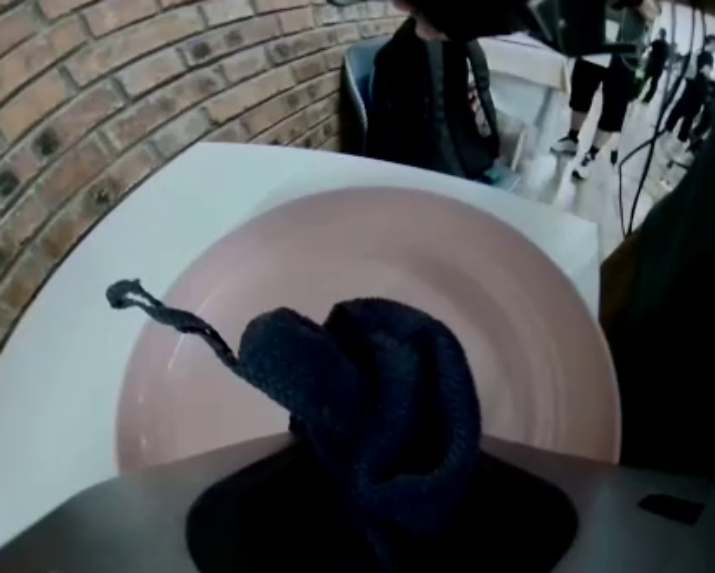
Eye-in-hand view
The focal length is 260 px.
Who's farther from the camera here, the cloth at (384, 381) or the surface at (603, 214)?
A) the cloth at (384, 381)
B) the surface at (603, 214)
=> B) the surface at (603, 214)
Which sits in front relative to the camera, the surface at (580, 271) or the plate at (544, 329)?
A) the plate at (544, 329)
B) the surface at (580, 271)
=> A) the plate at (544, 329)
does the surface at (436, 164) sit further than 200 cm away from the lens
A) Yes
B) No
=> B) No
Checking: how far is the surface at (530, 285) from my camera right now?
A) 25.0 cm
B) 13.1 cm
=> B) 13.1 cm
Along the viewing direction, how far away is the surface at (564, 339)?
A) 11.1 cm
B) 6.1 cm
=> A) 11.1 cm
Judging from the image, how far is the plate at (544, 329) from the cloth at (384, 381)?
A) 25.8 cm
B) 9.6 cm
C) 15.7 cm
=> B) 9.6 cm
